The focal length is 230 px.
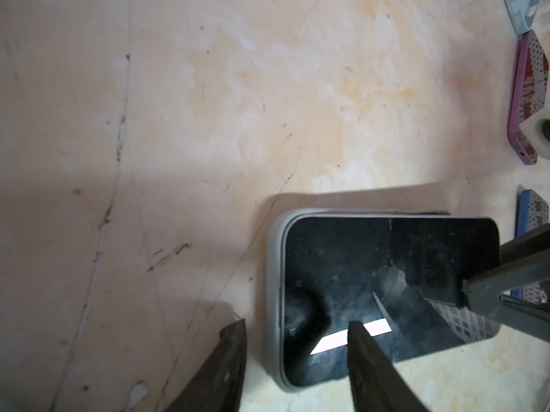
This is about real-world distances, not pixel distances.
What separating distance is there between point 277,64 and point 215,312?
4.25 inches

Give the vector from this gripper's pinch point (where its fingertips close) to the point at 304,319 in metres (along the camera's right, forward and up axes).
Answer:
(0.004, 0.005, 0.004)

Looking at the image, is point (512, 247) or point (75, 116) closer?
point (75, 116)

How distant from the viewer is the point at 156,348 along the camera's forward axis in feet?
0.290

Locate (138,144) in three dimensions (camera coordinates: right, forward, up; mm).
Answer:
(-48, 87, 21)

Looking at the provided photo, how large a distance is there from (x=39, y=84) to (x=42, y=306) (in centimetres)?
6.2

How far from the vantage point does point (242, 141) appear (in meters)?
0.103

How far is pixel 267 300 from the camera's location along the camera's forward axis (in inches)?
4.01

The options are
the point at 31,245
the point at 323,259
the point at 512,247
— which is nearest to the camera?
the point at 31,245

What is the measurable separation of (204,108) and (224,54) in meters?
0.025

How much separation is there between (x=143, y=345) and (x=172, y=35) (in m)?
0.107

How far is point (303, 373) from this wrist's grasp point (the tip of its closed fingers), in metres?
0.017

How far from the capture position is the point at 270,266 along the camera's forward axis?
10.2cm

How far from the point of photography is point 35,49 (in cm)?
7.7

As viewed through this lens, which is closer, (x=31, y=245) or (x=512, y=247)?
(x=31, y=245)

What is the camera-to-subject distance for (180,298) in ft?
0.302

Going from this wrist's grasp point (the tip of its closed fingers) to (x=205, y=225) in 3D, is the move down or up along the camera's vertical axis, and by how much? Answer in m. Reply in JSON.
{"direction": "up", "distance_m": 0.043}

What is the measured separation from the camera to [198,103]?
0.096 meters

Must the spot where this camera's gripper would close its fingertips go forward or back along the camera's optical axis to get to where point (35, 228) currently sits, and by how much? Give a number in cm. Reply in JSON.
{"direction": "back", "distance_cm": 1.8}

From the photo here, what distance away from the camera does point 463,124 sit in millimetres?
189

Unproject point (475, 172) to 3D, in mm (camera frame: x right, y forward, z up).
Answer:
(186, 198, 29)

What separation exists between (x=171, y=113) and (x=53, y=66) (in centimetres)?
3.3

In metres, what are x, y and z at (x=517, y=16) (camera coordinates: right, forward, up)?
(0.283, 0.242, 0.207)

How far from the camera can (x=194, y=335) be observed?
9.4 cm

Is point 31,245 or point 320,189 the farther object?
point 320,189

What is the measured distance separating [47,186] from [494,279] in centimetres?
19.9

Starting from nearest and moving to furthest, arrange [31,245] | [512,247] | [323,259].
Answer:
[31,245] < [323,259] < [512,247]
